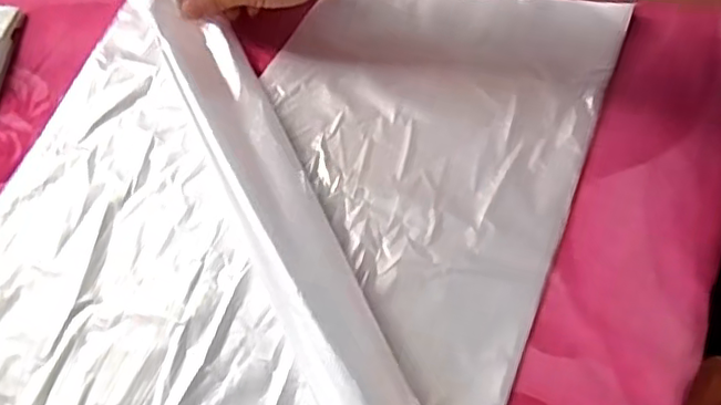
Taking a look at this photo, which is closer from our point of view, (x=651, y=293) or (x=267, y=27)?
(x=651, y=293)

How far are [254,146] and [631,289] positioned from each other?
0.217m

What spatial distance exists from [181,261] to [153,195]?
0.045m

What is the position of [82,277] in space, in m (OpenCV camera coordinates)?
(-0.154, 0.041, 0.361)

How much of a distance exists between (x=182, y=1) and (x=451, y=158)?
0.613ft

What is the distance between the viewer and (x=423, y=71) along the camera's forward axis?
16.46 inches

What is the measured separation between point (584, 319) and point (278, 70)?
22.8 centimetres

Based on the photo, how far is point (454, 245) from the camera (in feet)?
1.221

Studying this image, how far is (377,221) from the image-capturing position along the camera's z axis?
1.237 ft

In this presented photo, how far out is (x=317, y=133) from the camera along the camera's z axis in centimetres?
40.1

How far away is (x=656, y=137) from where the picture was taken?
40.4 centimetres

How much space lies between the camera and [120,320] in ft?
1.157

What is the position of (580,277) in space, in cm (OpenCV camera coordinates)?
(11.7, 4.0, 36.5)

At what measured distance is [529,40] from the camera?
0.423 m

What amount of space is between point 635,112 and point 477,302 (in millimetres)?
156

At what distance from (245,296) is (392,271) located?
82 millimetres

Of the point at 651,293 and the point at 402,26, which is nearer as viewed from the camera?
the point at 651,293

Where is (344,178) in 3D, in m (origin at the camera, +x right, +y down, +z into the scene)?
(-0.009, -0.014, 0.387)

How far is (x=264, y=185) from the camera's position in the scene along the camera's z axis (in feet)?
1.160

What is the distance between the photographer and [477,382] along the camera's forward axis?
13.47 inches

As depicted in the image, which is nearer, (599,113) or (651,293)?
(651,293)
